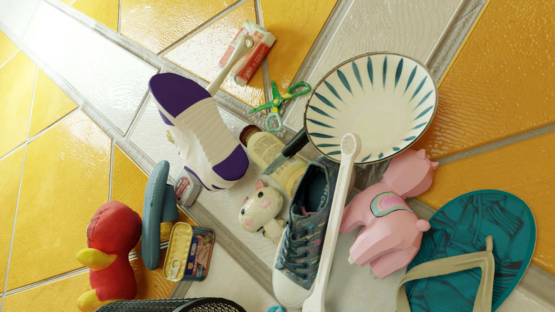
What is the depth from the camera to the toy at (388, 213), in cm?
49.7
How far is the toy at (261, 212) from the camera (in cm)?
64.1
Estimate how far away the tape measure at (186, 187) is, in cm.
77.5
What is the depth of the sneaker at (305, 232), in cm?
55.3
